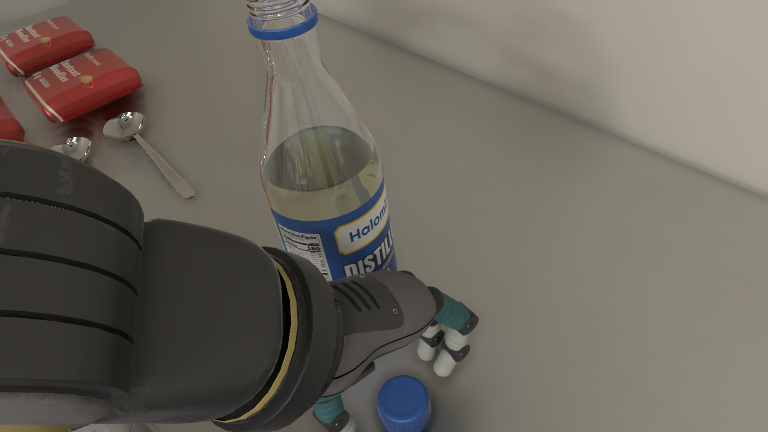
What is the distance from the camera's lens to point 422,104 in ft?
1.866

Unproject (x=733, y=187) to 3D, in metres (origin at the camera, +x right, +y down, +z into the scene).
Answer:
(0.278, -0.023, 0.430)

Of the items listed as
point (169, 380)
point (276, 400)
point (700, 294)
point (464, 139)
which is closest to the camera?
point (169, 380)

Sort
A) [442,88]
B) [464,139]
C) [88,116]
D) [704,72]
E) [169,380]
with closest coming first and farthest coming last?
[169,380]
[704,72]
[464,139]
[442,88]
[88,116]

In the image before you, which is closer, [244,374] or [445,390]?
[244,374]

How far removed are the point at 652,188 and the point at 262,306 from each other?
380mm

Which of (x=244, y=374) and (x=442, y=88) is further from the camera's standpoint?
(x=442, y=88)

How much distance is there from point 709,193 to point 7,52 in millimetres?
839

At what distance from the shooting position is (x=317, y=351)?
6.97 inches

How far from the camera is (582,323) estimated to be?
35.7 centimetres

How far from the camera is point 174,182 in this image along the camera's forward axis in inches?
20.26

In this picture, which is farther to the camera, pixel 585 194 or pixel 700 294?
pixel 585 194

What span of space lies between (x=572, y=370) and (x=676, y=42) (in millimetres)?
261

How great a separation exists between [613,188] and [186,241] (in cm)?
37.8

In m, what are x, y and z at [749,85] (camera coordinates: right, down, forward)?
(0.261, -0.093, 0.386)

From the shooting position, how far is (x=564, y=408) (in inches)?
12.49

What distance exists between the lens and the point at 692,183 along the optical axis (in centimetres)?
43.9

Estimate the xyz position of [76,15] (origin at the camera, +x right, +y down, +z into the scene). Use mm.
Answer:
(-499, -325, 876)

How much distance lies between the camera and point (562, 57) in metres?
0.496

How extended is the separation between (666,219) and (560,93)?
167mm

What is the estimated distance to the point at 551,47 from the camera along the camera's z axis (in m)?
0.499

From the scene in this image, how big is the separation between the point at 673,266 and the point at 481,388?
0.168 m

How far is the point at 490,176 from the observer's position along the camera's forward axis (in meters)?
0.474
